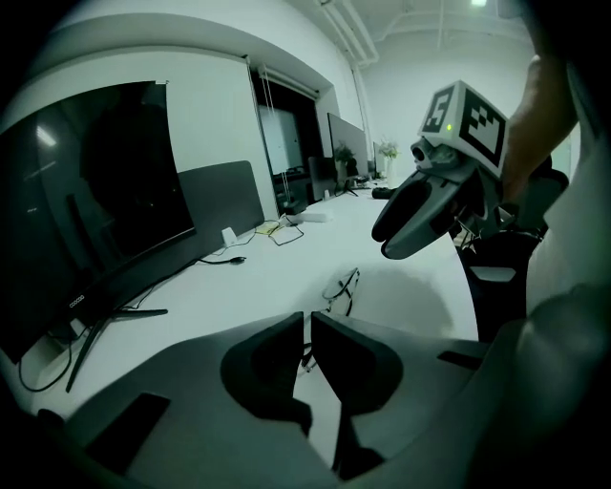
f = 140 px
What is the Euclidean distance between the lenses @ <341, 287> and the spot at pixel <212, 166>? 47.1 centimetres
What is the Euclidean distance between the spot at pixel <228, 292> and the spot at pixel <213, 265>? 15.2 centimetres
What is the Euclidean distance between the spot at pixel <333, 187> and the spot at pixel <284, 188>? 39.2 centimetres
